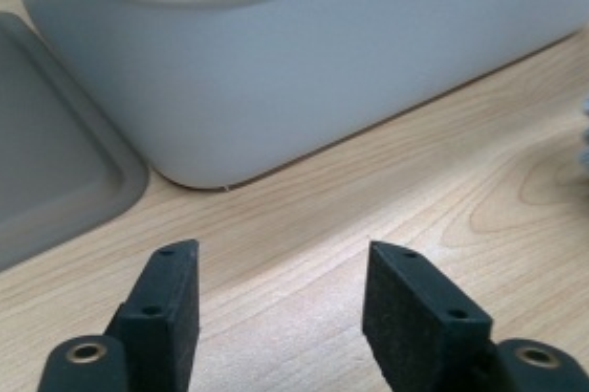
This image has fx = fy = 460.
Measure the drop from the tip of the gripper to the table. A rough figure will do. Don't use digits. four centimetres
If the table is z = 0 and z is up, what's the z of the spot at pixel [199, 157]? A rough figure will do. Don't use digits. two centimetres
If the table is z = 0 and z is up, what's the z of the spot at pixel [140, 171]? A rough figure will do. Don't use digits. zero centimetres
